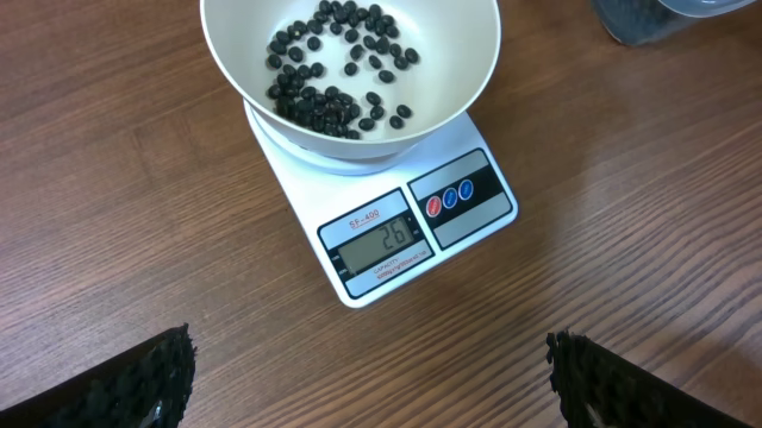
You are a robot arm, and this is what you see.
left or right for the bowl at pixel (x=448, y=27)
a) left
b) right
b
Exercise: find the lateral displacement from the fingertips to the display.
6 mm to the right
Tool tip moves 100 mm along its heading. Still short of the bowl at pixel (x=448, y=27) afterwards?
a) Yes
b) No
a
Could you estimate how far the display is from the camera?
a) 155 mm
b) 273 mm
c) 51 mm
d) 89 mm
b
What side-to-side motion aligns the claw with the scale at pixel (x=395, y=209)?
10 mm to the right
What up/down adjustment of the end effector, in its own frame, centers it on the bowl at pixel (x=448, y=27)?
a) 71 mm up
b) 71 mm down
a
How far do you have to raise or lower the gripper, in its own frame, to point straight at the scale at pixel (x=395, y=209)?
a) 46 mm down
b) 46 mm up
a
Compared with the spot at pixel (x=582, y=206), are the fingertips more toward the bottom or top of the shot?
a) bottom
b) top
a
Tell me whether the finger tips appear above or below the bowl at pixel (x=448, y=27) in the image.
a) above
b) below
b
